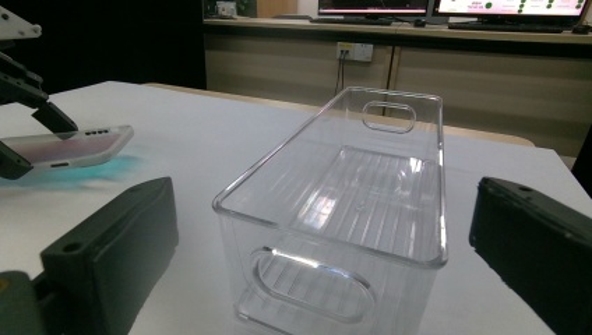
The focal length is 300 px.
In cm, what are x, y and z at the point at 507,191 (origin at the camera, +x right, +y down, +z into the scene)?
(5.8, 0.7, 8.2)

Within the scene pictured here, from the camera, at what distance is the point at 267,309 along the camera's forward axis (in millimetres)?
159

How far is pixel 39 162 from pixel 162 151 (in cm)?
11.4

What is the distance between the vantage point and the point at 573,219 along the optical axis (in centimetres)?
6.8

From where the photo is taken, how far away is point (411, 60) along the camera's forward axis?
4.546 feet

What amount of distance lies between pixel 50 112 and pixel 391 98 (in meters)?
0.36

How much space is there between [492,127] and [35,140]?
158.3 centimetres

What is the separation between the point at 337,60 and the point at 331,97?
183 millimetres

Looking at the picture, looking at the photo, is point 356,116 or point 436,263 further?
point 356,116

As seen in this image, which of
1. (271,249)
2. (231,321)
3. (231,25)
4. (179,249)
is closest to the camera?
(271,249)

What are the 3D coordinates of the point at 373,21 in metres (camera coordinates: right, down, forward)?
(0.414, -0.771, 1.602)

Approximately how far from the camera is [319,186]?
0.949ft

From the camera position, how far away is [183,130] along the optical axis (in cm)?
41.4

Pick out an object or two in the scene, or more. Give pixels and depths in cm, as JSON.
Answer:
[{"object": "case", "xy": [69, 148], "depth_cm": 30.6}]

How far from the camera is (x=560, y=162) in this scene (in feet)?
1.12

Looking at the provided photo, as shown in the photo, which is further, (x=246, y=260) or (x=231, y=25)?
(x=231, y=25)

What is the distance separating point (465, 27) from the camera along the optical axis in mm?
1325

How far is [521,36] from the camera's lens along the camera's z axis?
110.3 centimetres
